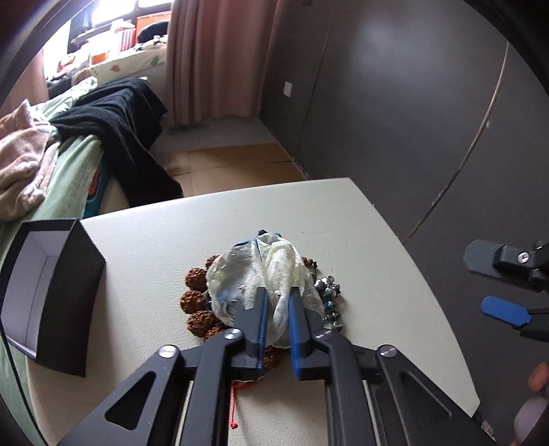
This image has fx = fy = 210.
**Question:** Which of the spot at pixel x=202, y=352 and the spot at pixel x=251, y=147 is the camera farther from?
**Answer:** Between the spot at pixel x=251, y=147 and the spot at pixel x=202, y=352, the one that lies farther from the camera is the spot at pixel x=251, y=147.

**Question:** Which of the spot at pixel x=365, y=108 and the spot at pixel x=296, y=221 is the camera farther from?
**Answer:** Between the spot at pixel x=296, y=221 and the spot at pixel x=365, y=108, the one that lies farther from the camera is the spot at pixel x=365, y=108.

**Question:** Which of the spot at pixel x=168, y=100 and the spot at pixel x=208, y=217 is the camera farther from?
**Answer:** Between the spot at pixel x=208, y=217 and the spot at pixel x=168, y=100, the one that lies farther from the camera is the spot at pixel x=168, y=100.

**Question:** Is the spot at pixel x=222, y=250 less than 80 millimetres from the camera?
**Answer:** nope

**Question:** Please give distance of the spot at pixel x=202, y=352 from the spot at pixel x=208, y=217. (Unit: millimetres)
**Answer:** The segment joining the spot at pixel x=202, y=352 and the spot at pixel x=208, y=217 has a length of 159 millimetres.

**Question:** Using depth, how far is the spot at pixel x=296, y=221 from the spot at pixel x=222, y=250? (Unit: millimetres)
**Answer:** A string stretched from the spot at pixel x=296, y=221 to the spot at pixel x=222, y=250 would measure 82 millimetres.

